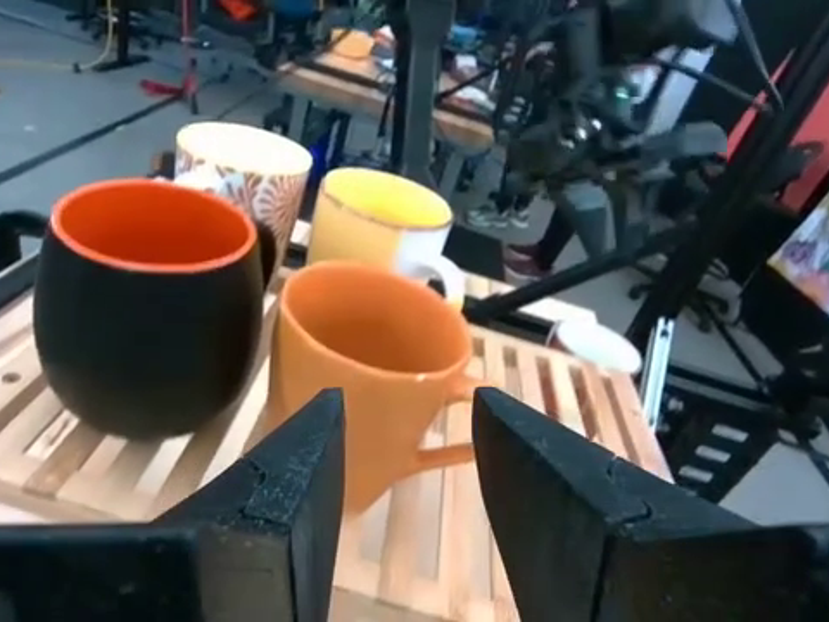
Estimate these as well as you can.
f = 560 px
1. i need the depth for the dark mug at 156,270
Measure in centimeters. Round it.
22 cm.
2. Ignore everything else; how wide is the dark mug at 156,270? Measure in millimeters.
98 mm.
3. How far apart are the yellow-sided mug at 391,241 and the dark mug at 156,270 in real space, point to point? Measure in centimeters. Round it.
15 cm.
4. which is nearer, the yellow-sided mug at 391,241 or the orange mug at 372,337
The orange mug.
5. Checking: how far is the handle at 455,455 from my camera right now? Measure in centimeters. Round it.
27 cm.
